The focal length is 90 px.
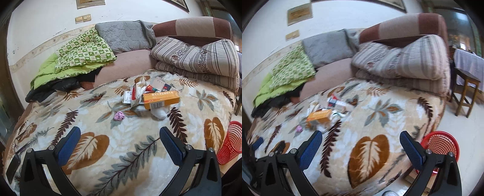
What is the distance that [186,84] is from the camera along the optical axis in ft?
1.344

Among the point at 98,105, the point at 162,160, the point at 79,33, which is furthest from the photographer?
the point at 79,33

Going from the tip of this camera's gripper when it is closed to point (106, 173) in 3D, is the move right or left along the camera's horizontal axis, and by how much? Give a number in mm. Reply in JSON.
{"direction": "left", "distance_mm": 29}

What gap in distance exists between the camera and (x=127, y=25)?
712mm

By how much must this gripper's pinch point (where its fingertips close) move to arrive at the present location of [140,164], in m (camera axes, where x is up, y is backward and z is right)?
(-0.095, -0.023, 0.040)

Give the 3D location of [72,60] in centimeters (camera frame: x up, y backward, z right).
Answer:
(29.0, -56.2, -34.3)

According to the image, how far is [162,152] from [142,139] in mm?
60

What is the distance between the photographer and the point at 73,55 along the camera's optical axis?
583mm

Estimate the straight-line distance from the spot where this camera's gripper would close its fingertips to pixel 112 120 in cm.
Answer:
17.6

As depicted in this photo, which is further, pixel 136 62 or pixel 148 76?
pixel 136 62

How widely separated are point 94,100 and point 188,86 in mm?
497

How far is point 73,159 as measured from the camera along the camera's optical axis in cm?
17.5

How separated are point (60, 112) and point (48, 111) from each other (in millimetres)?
129

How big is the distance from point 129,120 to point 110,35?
774 millimetres

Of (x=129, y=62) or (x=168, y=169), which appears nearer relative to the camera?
(x=168, y=169)

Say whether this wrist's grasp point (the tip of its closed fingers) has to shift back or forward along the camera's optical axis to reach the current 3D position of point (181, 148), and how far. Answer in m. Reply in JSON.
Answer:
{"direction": "back", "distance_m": 0.070}

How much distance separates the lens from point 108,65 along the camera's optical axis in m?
0.680

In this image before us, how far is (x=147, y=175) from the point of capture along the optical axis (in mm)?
130

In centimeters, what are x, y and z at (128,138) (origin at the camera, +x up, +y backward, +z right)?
(-9.7, -22.3, 2.0)

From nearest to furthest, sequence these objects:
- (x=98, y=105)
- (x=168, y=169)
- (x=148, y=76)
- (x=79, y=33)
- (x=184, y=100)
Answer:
(x=168, y=169)
(x=184, y=100)
(x=98, y=105)
(x=148, y=76)
(x=79, y=33)

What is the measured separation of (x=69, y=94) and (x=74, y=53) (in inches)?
12.77

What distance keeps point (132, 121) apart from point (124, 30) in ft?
2.858

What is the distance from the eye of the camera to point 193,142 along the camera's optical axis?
0.155m

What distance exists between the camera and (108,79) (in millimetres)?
696

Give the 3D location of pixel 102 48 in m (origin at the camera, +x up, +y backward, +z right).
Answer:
(0.401, -0.630, -0.138)

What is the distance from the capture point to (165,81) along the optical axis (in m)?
0.500

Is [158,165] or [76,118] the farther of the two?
[76,118]
